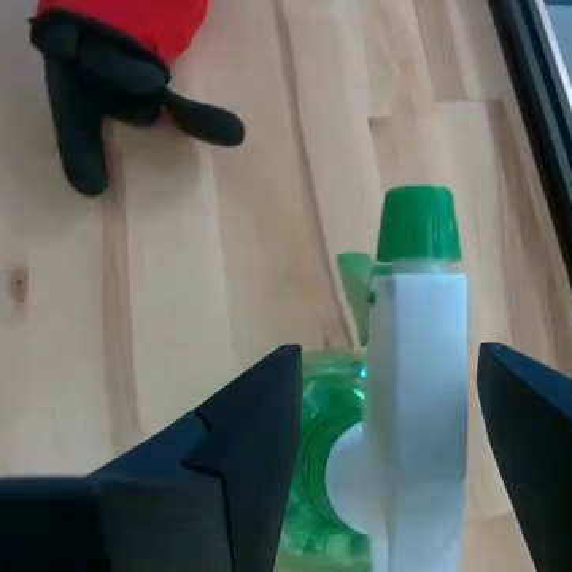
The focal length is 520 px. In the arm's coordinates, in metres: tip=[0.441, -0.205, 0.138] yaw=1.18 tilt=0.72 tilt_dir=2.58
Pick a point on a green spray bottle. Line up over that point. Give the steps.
Green spray bottle: at (393, 396)
Spot straight below the gripper: (402, 369)
Offset right in the image ≈ -0.003 m
Offset up in the image ≈ -0.007 m
Image right, in the arm's axes = (cos(yaw), sin(yaw)) = (cos(1.18), sin(1.18)) = (0.381, 0.925)
Image up, in the arm's axes = (-sin(yaw), cos(yaw)) = (-0.925, 0.381)
Move = offset right × image right + offset up × image up = -0.003 × (0.381, 0.925) + (-0.007) × (-0.925, 0.381) = (0.005, -0.005) m
Goal = tip + move = (0.441, -0.205) + (0.005, -0.005) = (0.446, -0.210) m
Distance to move = √(0.005² + (-0.005)²) = 0.007 m
Lined up before the move (within 0.02 m)? 0.007 < 0.02, so yes
